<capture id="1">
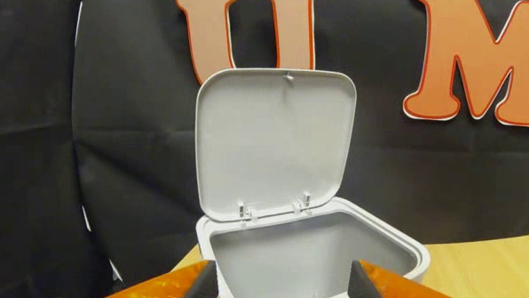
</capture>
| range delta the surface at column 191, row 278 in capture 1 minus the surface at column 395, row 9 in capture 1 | -12.4 inches |
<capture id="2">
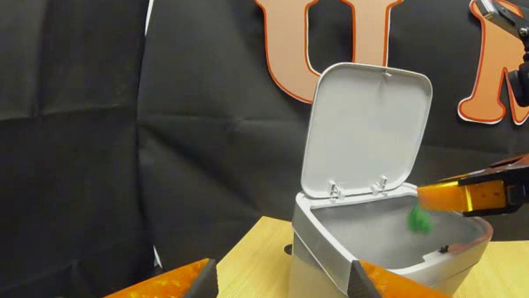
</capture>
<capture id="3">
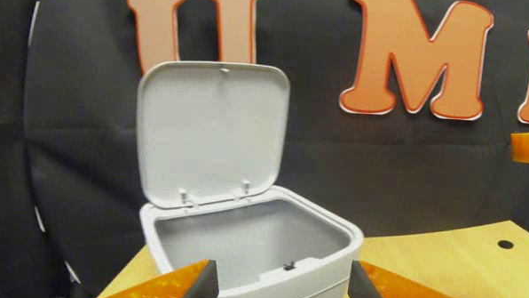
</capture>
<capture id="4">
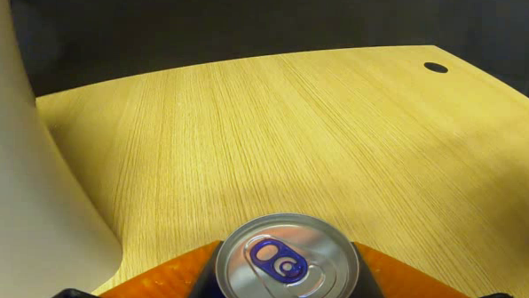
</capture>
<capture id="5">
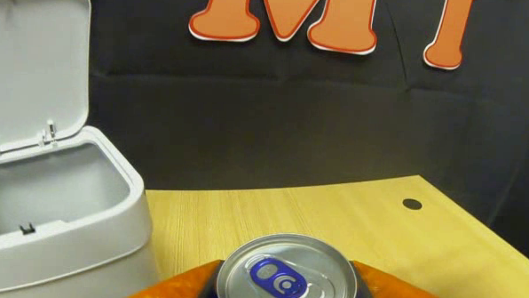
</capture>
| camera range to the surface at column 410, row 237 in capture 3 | 28.3 inches |
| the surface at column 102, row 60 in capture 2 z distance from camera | 22.3 inches |
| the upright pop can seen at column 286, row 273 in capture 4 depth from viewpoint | 4.4 inches |
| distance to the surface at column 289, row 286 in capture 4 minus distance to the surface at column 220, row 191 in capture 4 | -7.3 inches |
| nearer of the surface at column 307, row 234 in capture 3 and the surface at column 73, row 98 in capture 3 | the surface at column 307, row 234 in capture 3 |
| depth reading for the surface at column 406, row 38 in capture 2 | 19.9 inches |
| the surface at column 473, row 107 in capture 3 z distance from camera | 21.6 inches |
